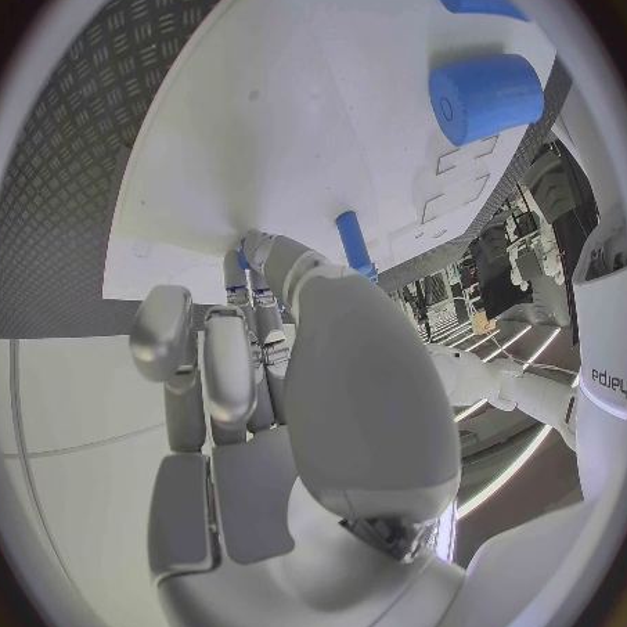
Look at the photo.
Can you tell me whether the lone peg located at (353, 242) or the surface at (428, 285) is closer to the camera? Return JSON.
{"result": "lone peg located at (353, 242)"}

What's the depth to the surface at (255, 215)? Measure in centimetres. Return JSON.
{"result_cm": 11.3}

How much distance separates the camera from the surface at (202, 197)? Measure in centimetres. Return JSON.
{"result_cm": 8.3}

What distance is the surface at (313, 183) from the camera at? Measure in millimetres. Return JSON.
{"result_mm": 104}

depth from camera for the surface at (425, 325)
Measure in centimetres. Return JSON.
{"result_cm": 78.0}

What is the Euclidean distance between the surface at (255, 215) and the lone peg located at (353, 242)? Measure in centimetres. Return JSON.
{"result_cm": 6.8}

